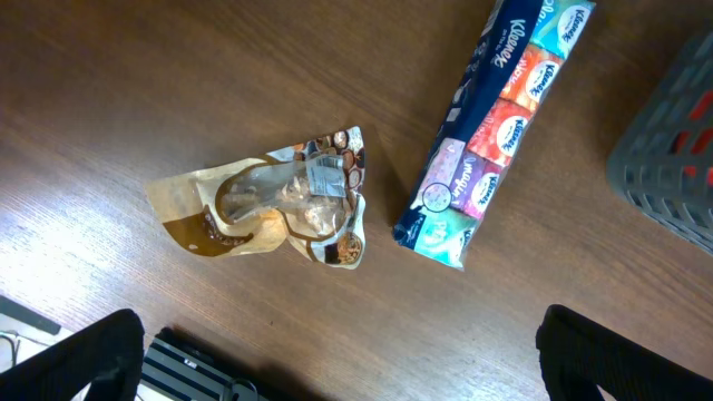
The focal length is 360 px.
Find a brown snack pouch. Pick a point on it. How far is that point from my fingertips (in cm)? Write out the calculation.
Where the fingertips would meet: pixel (354, 329), depth ≈ 9.5 cm
Brown snack pouch: pixel (281, 195), depth ≈ 35.7 cm
Ahead = object depth - fingertip depth = 35.7 - 9.5 = 26.2 cm
Right of the fingertips ≈ -7.5 cm
Down from the fingertips ≈ -4.0 cm
Total distance = √(ahead² + right² + down²) = √(26.2² + (-7.5)² + (-4.0)²) = 27.5 cm
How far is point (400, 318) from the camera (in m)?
0.411
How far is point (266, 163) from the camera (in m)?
0.380
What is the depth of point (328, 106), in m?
0.378
